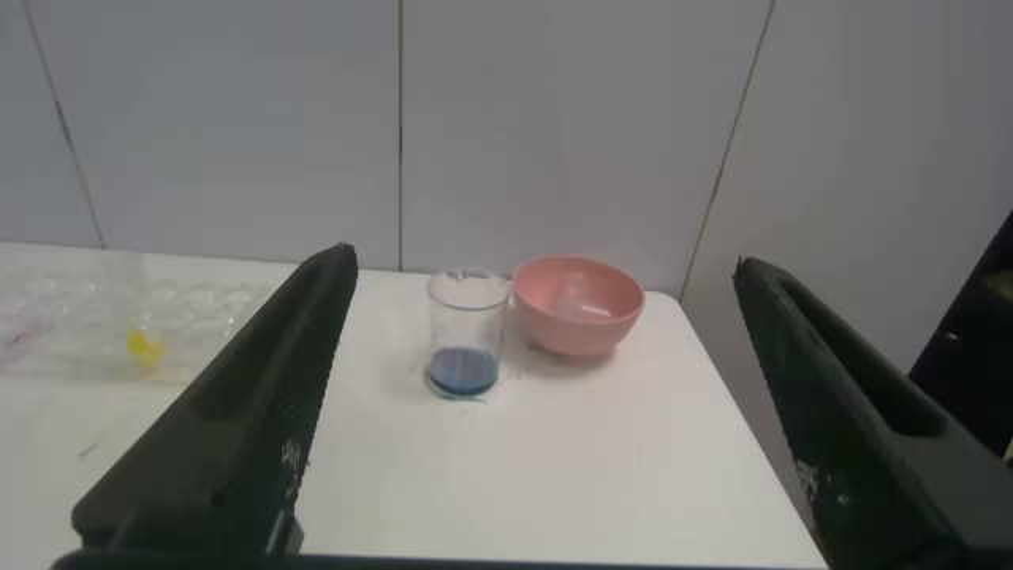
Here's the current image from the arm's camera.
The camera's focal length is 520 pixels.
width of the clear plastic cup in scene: 6.9 cm
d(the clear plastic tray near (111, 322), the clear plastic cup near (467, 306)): 34.5 cm
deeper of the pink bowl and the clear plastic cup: The pink bowl
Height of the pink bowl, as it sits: 7.5 cm
